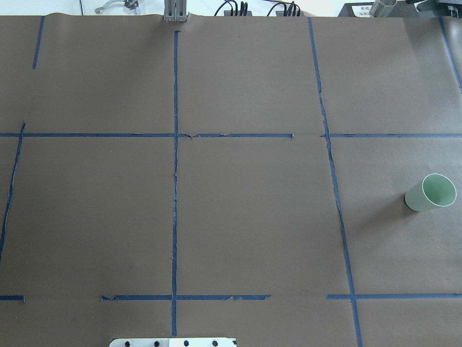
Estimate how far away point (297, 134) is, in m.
0.90
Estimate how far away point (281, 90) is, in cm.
94.6
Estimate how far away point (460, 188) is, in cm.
84.8
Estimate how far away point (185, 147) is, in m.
0.89
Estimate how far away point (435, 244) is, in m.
0.80
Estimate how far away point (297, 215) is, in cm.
82.5
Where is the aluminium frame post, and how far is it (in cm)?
(175, 10), 99.1 cm
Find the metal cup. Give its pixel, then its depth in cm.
(378, 9), 107.9 cm
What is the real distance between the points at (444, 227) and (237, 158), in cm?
51.8
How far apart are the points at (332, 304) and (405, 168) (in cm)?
39.4
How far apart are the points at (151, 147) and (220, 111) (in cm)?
21.4
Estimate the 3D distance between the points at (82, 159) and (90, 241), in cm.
21.2
